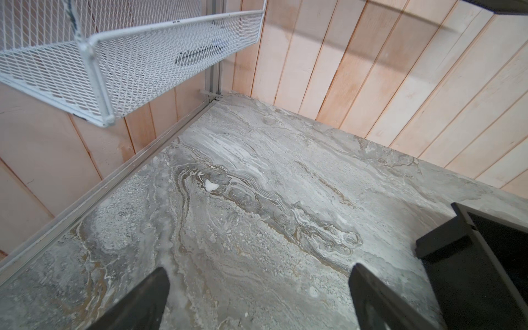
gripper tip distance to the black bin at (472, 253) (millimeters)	258
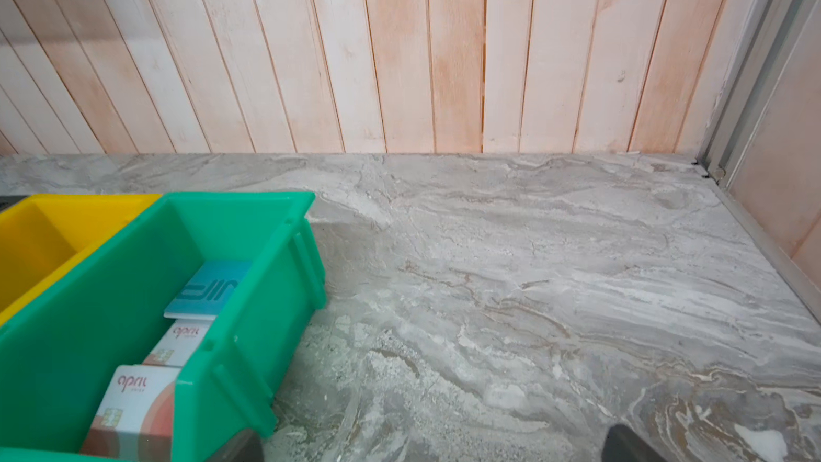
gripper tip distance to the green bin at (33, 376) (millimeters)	216
